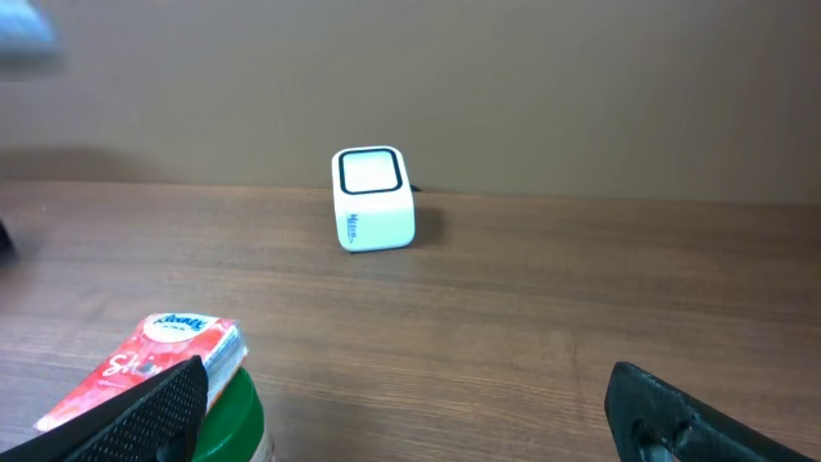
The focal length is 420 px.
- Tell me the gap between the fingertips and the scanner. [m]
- 0.387m
